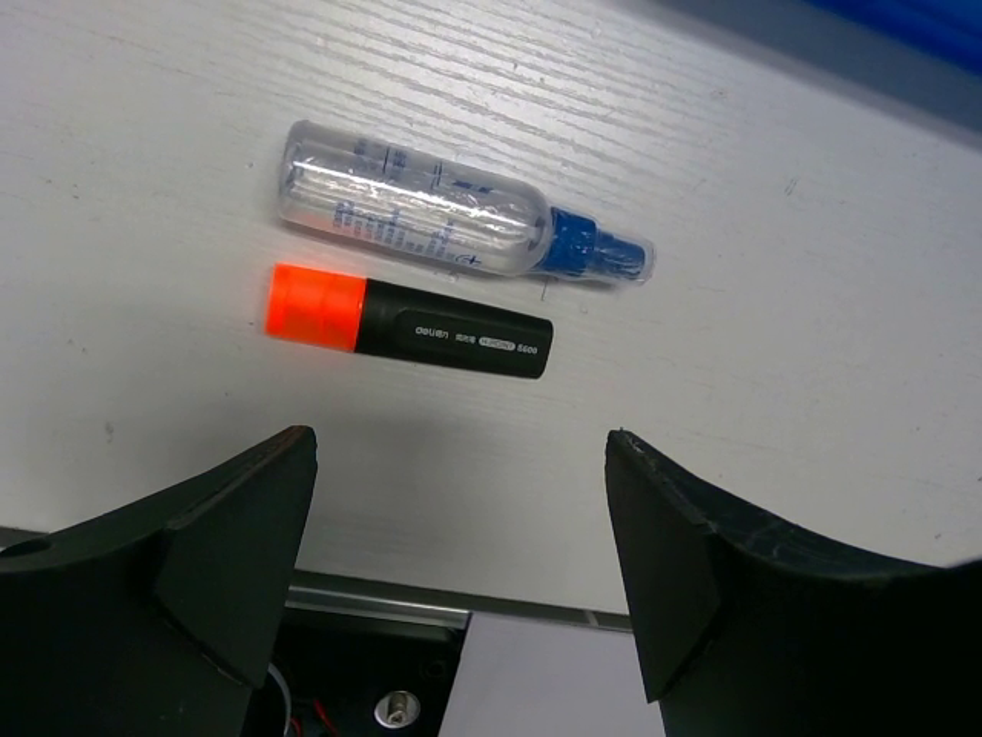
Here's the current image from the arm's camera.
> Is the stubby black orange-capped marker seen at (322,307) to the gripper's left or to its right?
left
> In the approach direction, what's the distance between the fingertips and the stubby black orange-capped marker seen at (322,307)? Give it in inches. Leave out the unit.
3
